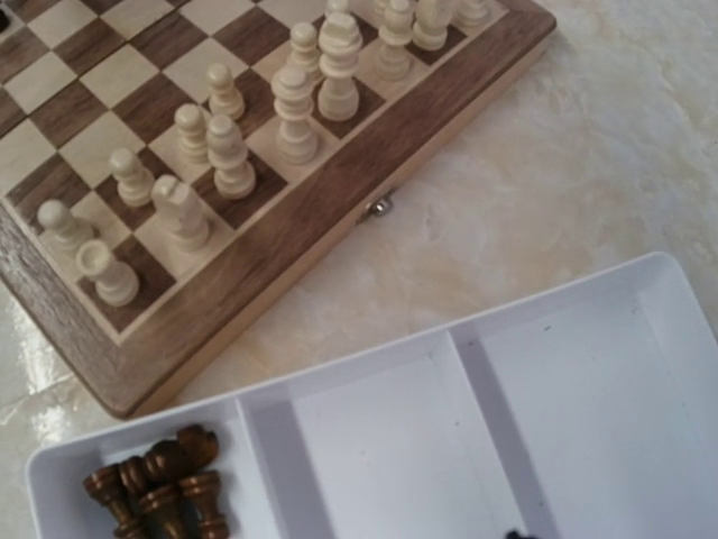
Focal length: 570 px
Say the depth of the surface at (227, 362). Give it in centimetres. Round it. 23
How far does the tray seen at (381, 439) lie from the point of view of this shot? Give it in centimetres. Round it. 22
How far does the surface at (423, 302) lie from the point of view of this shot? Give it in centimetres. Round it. 25
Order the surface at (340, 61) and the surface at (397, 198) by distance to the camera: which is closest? surface at (340, 61)
